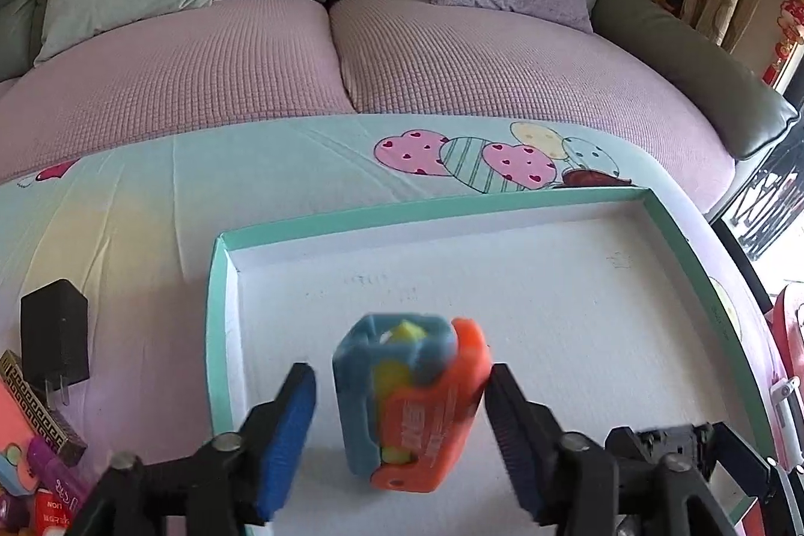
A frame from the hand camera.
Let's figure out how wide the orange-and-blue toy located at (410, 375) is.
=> Around 4.1 cm across.
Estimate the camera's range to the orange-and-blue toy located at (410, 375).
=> Maybe 9.7 cm.
